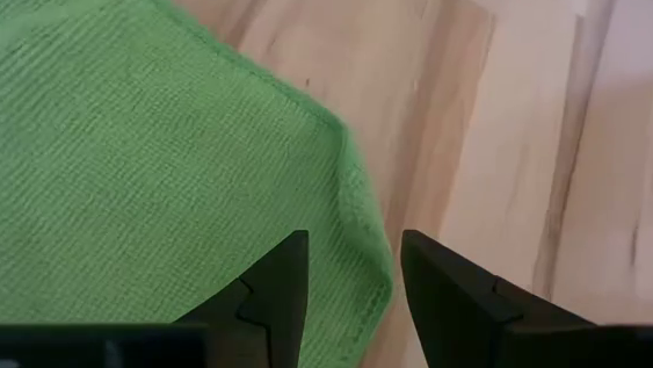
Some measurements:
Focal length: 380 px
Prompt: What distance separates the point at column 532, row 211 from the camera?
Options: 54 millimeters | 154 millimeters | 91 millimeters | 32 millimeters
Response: 154 millimeters

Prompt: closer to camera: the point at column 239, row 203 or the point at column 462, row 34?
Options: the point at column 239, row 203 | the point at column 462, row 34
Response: the point at column 239, row 203

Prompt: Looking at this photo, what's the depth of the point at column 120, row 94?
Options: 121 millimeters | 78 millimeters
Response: 121 millimeters

